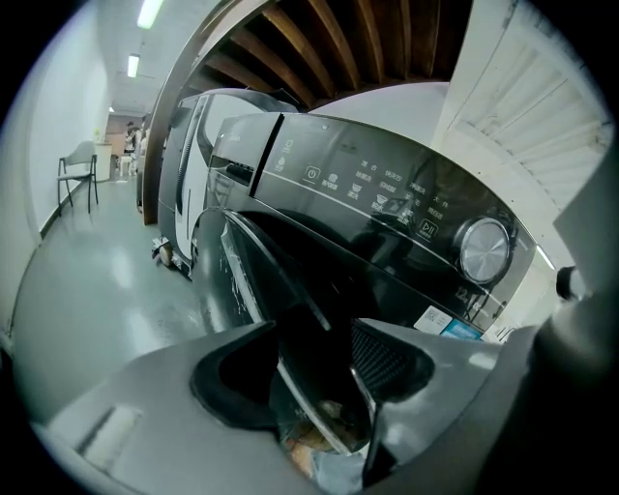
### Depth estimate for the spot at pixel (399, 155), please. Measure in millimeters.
112

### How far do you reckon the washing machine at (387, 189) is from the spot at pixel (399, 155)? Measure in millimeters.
36

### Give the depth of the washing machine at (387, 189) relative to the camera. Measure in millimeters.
123

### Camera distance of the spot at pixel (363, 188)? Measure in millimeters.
132

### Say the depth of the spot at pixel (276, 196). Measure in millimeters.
180

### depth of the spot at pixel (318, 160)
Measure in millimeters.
146

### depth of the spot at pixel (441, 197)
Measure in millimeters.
104

